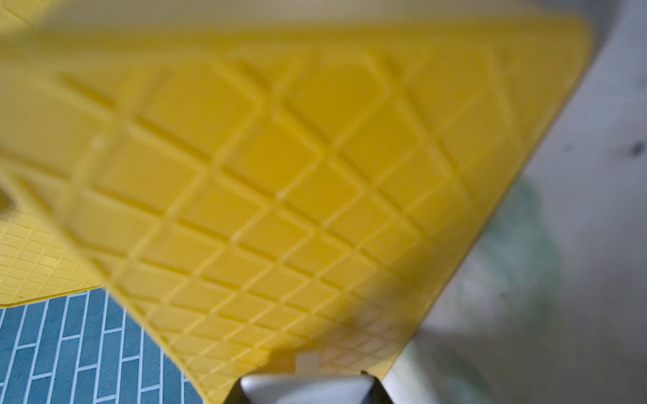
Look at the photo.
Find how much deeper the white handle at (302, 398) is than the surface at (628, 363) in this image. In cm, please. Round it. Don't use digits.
Three centimetres
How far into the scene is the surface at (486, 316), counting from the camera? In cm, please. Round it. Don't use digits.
Seven centimetres
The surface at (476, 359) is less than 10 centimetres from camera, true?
Yes
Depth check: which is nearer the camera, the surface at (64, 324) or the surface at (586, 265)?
The surface at (586, 265)
